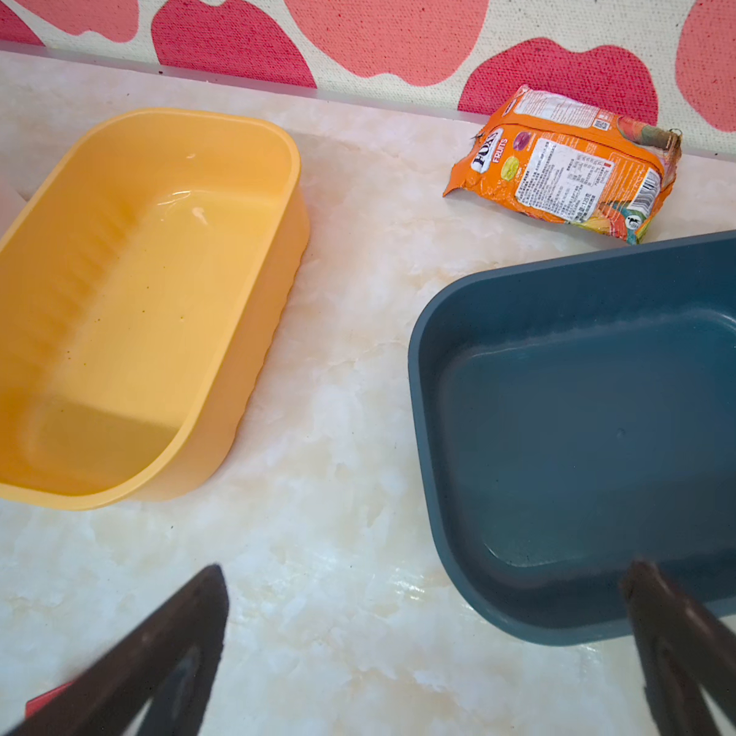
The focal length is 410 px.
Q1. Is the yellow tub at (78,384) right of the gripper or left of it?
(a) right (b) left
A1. (b) left

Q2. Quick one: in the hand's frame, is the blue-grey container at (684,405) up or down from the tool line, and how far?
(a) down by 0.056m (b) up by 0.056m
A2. (a) down by 0.056m

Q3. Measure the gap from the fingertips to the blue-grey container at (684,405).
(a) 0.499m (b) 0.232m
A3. (b) 0.232m

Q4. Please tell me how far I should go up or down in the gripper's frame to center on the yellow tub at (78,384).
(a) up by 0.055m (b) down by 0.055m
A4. (b) down by 0.055m

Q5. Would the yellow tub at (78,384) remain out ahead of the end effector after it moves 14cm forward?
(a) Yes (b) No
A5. (a) Yes

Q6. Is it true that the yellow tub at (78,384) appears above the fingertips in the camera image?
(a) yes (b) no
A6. (a) yes

